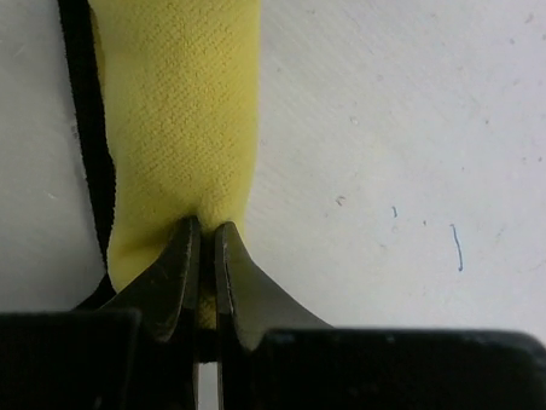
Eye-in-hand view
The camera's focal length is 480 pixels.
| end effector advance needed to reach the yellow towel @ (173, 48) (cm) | 3.6 |
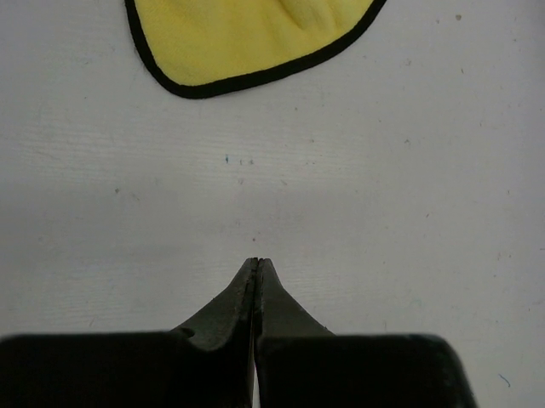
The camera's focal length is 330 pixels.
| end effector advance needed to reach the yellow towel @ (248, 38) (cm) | 16.8 |
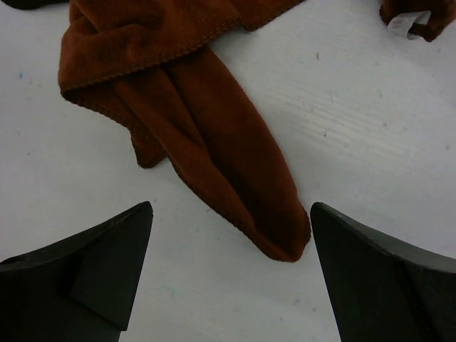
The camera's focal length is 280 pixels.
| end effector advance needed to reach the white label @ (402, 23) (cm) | 9.1 |
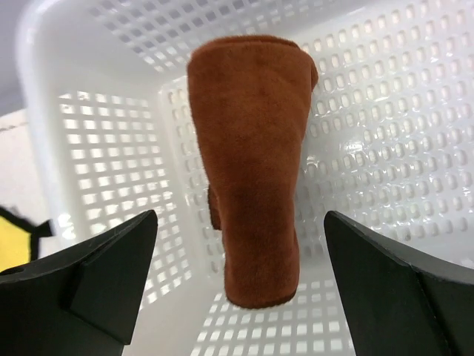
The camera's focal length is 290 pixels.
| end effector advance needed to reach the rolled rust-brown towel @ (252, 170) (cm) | 3.9 |
